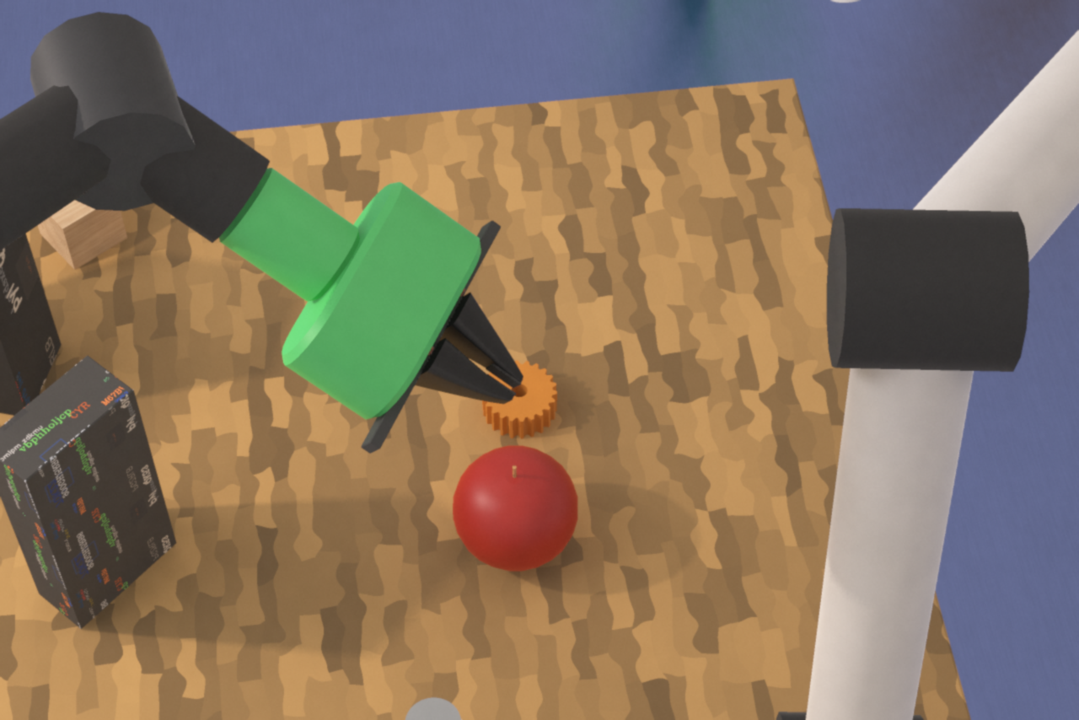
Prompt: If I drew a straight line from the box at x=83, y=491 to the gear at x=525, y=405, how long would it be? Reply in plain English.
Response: The distance of the box at x=83, y=491 from the gear at x=525, y=405 is about 0.32 meters.

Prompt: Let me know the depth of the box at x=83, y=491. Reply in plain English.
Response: In this image, the depth of the box at x=83, y=491 is roughly 1.24 meters.

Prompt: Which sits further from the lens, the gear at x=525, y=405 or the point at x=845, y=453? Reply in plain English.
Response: Between the point at x=845, y=453 and the gear at x=525, y=405, the greater distance from the camera belongs to the gear at x=525, y=405.

